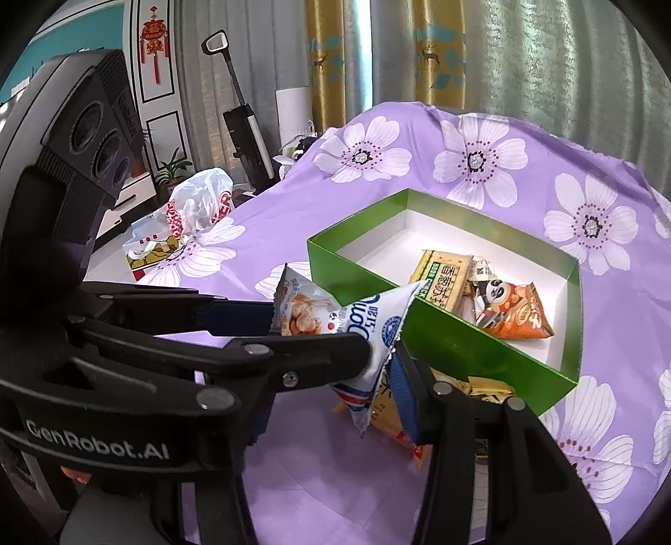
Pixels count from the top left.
Of the spot at pixel (164, 232) and the spot at pixel (477, 167), the one sitting further away is the spot at pixel (164, 232).
Of the spot at pixel (122, 265) and the spot at pixel (276, 387), the one in front from the camera's view is the spot at pixel (276, 387).
Looking through the camera, the spot at pixel (219, 109) is about 57.0 in away.
